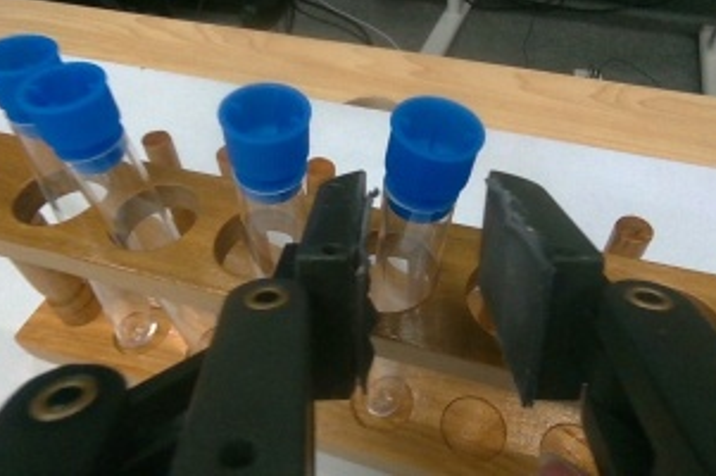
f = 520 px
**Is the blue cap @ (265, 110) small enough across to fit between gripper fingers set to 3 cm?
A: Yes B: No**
A

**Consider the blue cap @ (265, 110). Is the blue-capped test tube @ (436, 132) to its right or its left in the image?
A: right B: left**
A

